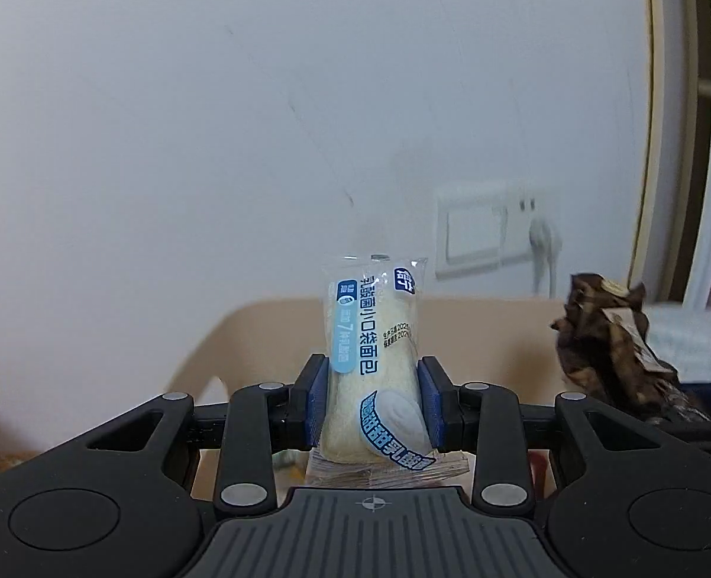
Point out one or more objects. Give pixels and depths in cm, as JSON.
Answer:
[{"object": "beige basket", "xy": [494, 329], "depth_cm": 33.3}, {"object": "packaged bread roll", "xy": [373, 347], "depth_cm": 14.0}, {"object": "pouch", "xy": [607, 347], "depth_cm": 17.2}]

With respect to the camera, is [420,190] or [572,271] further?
[572,271]

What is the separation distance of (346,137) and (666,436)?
0.328m

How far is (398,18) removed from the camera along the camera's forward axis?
32.2 centimetres

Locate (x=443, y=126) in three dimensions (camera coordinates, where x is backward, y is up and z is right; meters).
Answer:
(-0.381, 0.149, 0.080)

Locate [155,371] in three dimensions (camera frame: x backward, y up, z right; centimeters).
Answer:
(-35.6, -7.4, -17.6)

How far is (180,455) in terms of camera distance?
80 mm

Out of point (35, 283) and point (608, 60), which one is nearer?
point (35, 283)

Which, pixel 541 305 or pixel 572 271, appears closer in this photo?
pixel 541 305

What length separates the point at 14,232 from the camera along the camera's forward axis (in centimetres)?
26.3

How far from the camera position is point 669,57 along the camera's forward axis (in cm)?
46.0

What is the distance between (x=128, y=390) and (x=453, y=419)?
0.342 metres

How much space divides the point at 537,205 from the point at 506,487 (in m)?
0.456

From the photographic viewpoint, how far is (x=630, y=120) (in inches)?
19.43

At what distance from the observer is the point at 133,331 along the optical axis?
1.099 ft

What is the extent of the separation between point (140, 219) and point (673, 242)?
30.39 inches

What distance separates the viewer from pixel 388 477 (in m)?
0.119

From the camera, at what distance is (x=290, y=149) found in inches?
13.17
